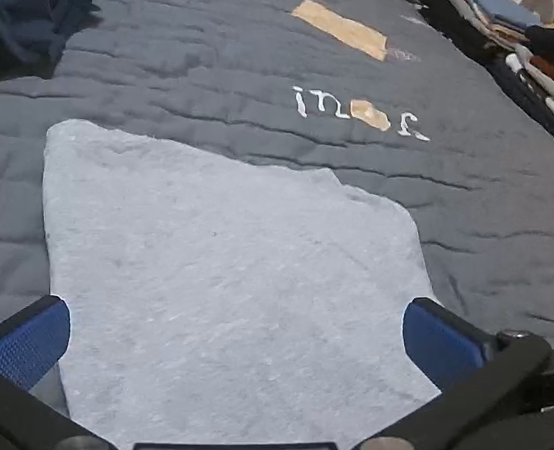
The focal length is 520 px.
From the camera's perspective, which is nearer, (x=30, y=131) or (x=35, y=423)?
(x=35, y=423)

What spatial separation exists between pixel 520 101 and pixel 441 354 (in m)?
1.055

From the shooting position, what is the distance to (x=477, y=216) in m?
0.534

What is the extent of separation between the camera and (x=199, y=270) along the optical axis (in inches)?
11.35

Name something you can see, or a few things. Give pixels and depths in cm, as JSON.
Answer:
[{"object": "light grey garment", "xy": [222, 265], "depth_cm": 29.6}, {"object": "grey quilt", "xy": [194, 49], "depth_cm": 58.1}]

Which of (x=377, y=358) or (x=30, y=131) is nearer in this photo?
(x=377, y=358)

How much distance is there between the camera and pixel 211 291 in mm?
279

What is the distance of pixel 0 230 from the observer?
27.8cm

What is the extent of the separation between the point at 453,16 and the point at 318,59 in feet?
2.372

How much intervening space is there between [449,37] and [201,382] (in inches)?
49.26

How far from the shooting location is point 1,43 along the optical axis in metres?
0.374

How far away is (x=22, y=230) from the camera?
286 mm

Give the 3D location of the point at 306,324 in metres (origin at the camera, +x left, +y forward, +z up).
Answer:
(-0.016, 0.281, -0.054)

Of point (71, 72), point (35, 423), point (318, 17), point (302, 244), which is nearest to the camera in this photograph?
point (35, 423)

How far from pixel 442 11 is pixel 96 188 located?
4.115ft

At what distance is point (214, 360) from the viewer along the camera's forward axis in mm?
247

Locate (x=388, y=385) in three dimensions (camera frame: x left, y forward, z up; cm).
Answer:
(-6.0, 26.4, -8.6)

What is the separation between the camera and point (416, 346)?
0.434 feet
